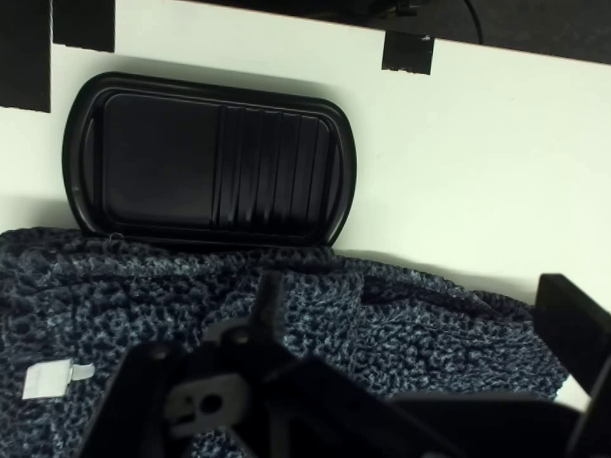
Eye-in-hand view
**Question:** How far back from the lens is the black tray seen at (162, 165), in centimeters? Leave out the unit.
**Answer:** 44.2

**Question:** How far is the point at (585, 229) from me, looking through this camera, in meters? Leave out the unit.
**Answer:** 0.532

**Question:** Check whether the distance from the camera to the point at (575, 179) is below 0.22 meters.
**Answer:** no

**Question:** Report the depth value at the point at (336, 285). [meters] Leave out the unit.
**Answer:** 0.396

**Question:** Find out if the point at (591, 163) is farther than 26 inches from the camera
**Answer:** no

